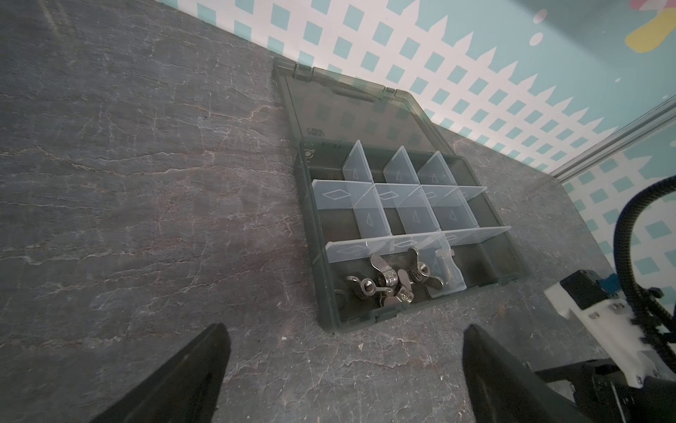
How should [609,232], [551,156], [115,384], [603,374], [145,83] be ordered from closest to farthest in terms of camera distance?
[115,384] → [603,374] → [145,83] → [609,232] → [551,156]

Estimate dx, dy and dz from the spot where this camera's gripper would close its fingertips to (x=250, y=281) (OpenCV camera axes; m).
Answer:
(-0.087, 0.018, 0.129)

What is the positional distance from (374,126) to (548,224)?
0.440m

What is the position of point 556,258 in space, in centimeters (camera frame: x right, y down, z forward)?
(42.0, 10.0, 46.3)

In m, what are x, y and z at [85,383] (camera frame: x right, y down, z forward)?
(-0.169, 0.110, 0.155)

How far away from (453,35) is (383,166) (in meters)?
0.293

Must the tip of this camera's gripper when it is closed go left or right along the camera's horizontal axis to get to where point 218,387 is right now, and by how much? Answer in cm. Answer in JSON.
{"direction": "left", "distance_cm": 4.9}

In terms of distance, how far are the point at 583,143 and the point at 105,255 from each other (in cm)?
96.7

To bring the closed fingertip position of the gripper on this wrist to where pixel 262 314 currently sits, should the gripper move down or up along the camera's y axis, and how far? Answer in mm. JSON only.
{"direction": "down", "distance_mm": 43}

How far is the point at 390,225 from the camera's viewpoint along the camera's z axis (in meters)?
0.328

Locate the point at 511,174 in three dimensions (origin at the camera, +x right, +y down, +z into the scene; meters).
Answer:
(0.407, -0.067, 0.568)

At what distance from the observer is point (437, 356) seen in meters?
0.262

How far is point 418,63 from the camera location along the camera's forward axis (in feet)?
1.573

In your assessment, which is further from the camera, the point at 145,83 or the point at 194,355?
the point at 145,83

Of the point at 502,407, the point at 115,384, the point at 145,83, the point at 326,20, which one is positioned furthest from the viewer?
the point at 326,20

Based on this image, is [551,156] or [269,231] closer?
[269,231]

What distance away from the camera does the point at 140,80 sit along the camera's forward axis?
28.4 cm

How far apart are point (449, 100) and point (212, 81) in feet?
1.575

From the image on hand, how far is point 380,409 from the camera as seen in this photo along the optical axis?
0.215 metres

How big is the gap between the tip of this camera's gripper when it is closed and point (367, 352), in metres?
0.167

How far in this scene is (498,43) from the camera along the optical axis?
45.1 cm

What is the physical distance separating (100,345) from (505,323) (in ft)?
1.415

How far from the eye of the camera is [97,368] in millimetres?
160

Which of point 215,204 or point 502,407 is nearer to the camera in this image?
point 502,407

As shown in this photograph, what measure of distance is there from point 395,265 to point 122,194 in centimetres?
29.1

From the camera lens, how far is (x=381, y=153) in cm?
33.3

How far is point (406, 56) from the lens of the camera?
1.543 feet
